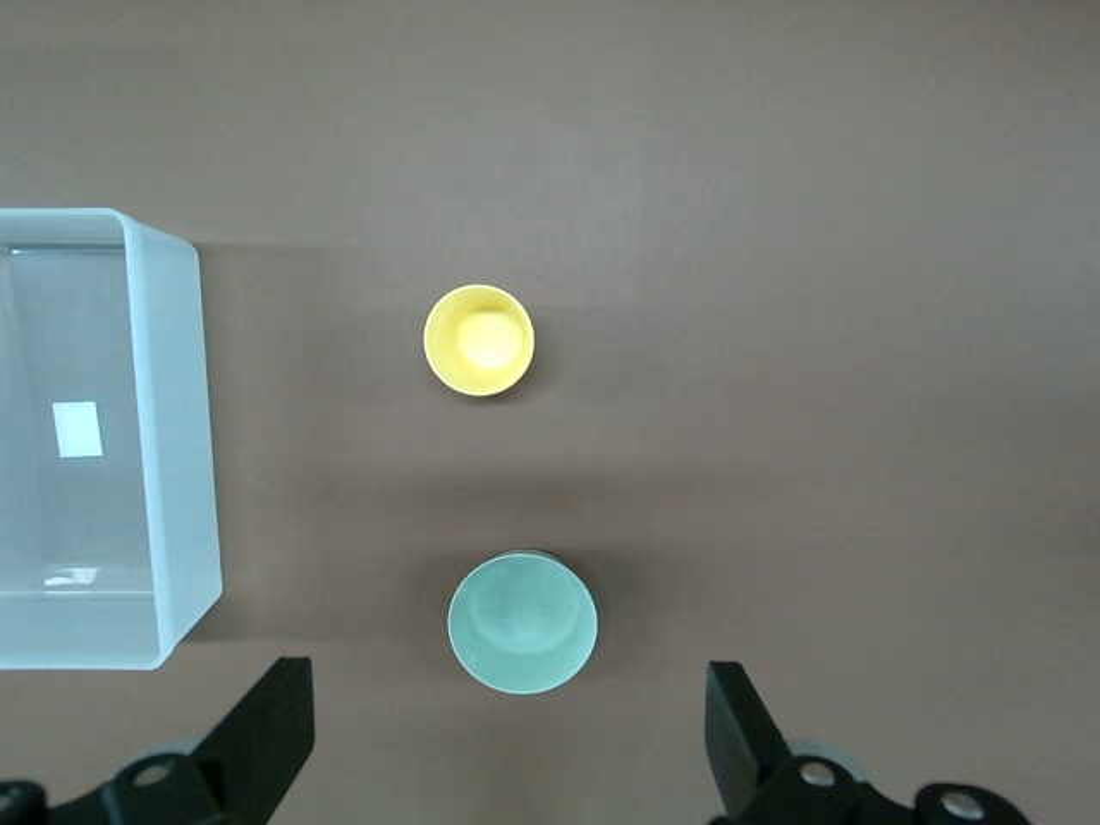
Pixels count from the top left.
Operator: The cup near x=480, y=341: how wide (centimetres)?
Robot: Approximately 8.4 cm
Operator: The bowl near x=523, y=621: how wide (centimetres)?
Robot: Approximately 12.3 cm
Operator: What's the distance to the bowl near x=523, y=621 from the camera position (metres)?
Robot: Approximately 0.582 m
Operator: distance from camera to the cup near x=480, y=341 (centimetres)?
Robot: Approximately 53.6 cm
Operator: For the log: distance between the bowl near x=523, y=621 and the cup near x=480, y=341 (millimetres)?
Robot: Approximately 246 mm
